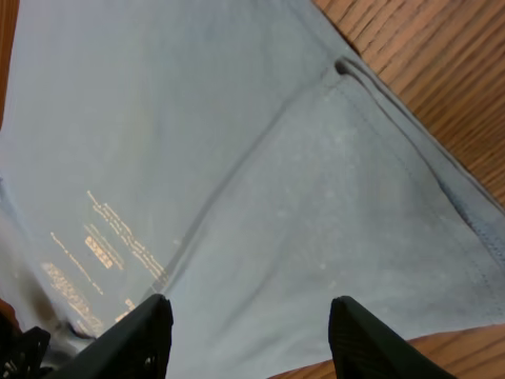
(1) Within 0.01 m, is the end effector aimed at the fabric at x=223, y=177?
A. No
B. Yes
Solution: A. No
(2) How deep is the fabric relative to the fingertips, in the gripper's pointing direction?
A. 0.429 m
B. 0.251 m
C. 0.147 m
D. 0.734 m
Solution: C. 0.147 m
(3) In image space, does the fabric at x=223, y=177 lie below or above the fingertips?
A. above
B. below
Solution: A. above
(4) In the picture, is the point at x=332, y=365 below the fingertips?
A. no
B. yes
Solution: B. yes
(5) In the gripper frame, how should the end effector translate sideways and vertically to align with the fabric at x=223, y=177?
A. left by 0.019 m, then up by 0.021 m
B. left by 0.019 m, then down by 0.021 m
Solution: B. left by 0.019 m, then down by 0.021 m
